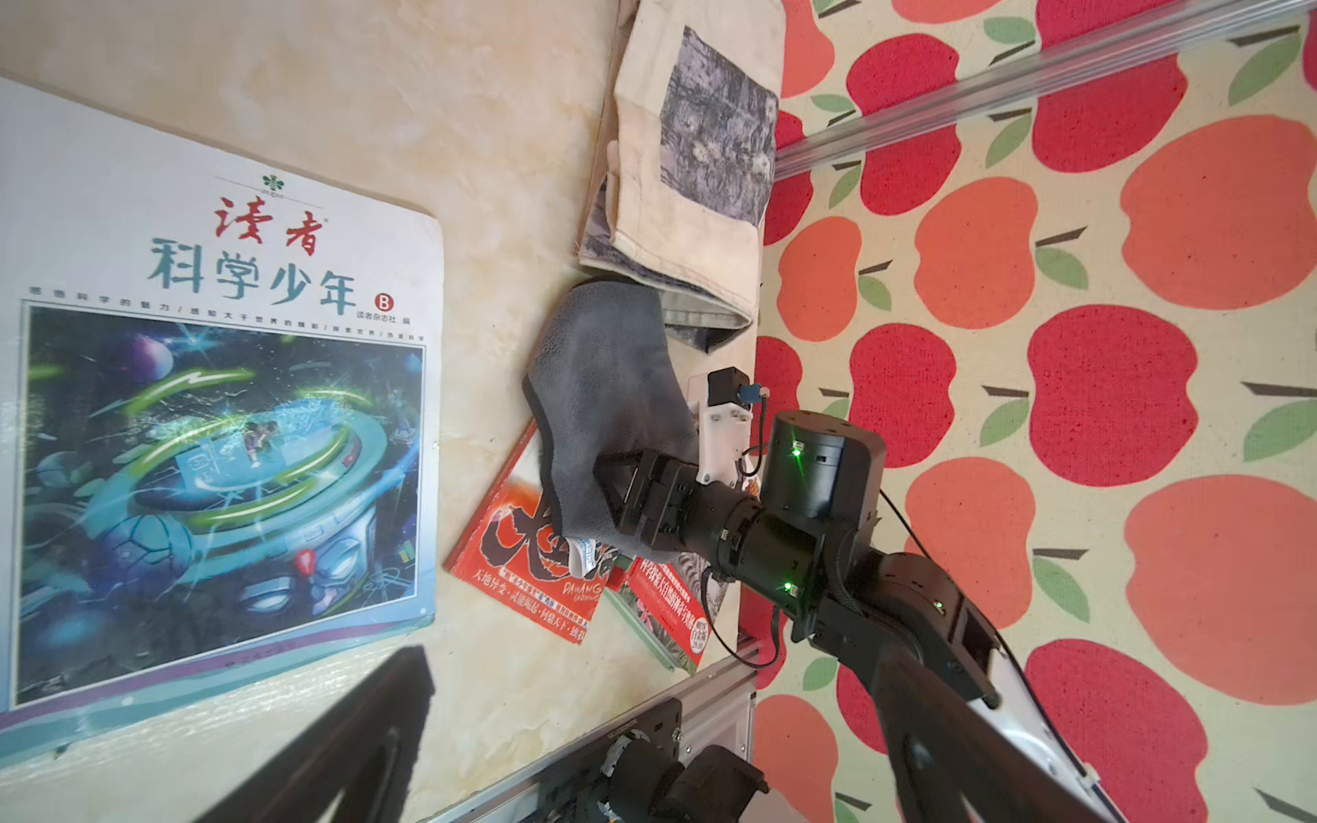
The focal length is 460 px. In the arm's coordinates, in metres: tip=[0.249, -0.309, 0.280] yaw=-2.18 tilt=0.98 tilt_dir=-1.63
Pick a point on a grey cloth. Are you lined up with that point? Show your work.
Grey cloth: at (606, 384)
Where the gripper would land if it went straight down: (284, 497)
Gap right in the picture ≈ 0.226 m
Gap up in the picture ≈ 0.061 m
Picture right, in the arm's axes = (cos(yaw), sin(yaw)) = (cos(-2.18), sin(-2.18)) = (-0.572, -0.820)
Picture up, in the arm's axes = (-sin(yaw), cos(yaw)) = (0.820, -0.572)
Move = gap right × picture right + gap up × picture up = 0.226 × (-0.572, -0.820) + 0.061 × (0.820, -0.572) = (-0.079, -0.220) m
New position = tip + move = (0.249, -0.309) + (-0.079, -0.220) = (0.170, -0.529) m
Length of the move = √((-0.079)² + (-0.220)²) = 0.234 m
Lined up (within 0.02 m)? 0.234 ≥ 0.02, so no
